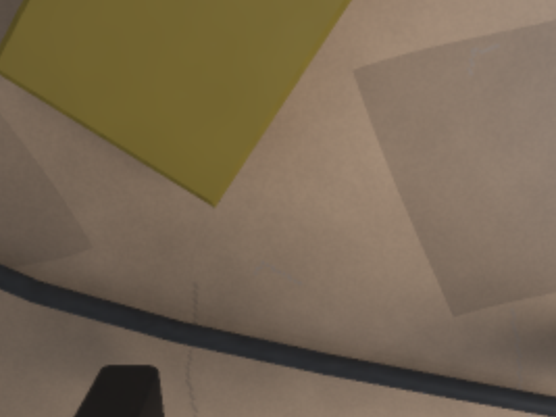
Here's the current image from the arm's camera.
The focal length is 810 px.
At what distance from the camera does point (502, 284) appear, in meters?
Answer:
~0.163m
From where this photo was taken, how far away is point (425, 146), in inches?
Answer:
~6.1in
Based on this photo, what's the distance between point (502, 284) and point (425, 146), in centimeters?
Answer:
~3.4cm
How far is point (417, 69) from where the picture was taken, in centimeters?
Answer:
~15.1cm
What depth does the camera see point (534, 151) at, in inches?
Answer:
~6.1in
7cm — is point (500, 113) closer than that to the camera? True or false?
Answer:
false
